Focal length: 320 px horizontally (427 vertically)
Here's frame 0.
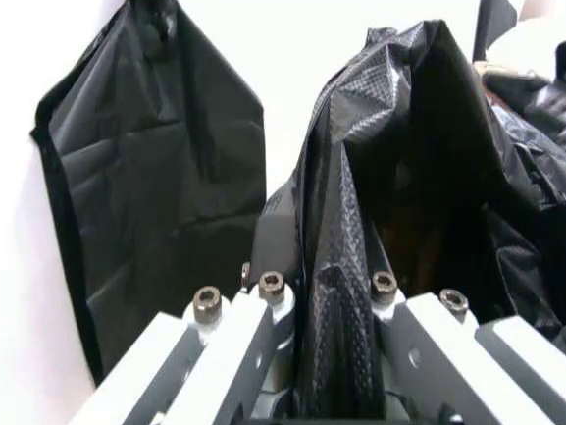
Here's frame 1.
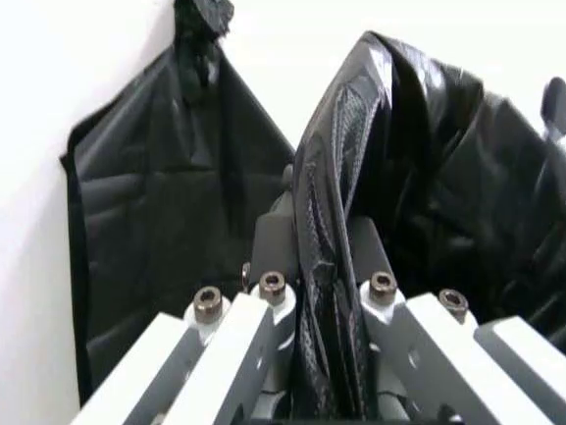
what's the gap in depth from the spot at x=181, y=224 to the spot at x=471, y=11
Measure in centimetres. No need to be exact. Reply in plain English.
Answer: About 56 cm further away.
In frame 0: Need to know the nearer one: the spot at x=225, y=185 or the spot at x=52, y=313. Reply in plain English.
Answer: The closer one is the spot at x=52, y=313.
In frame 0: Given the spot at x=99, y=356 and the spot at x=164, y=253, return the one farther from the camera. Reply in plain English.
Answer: The spot at x=164, y=253 is farther.
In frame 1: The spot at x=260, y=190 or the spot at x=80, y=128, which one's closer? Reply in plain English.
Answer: The spot at x=80, y=128 is the nearer one.
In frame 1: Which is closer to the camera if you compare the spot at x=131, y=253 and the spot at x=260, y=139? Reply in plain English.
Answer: The nearer one is the spot at x=131, y=253.
